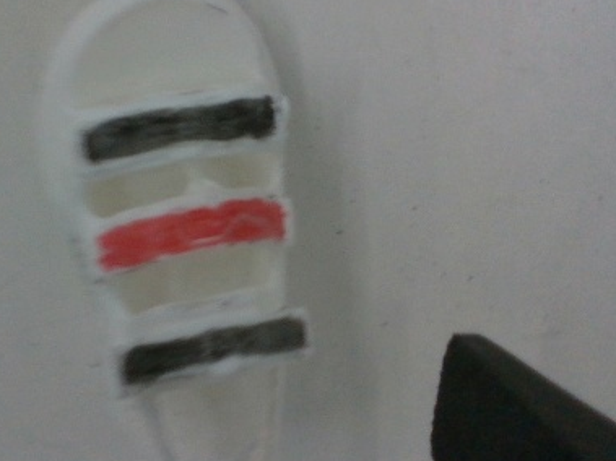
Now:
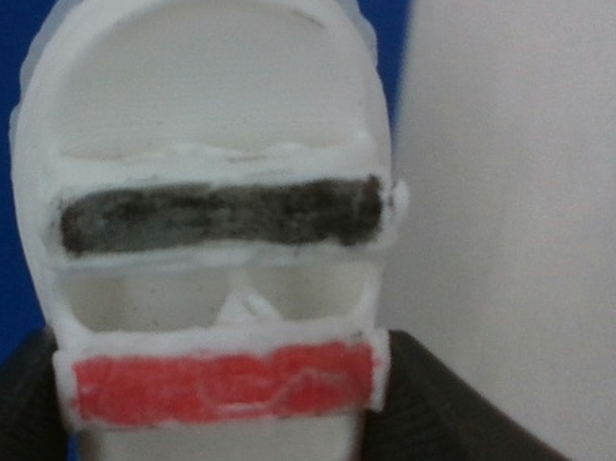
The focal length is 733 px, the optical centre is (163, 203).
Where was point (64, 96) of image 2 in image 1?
moved
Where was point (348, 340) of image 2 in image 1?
moved
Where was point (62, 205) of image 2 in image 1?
moved
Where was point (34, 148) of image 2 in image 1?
moved
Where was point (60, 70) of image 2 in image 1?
moved
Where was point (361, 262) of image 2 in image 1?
moved
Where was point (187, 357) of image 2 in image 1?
moved
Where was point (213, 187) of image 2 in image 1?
moved
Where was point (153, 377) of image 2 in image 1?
moved
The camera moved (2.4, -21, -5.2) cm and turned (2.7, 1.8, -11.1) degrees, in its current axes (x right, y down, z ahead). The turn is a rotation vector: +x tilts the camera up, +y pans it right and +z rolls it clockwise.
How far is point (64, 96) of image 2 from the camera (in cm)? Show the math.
Same point in image 1: it moved, so can't triangulate
Depth by eye ≈ 9.8 cm
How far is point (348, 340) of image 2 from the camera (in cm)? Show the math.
Same point in image 1: it moved, so can't triangulate
Depth by eye ≈ 10.0 cm
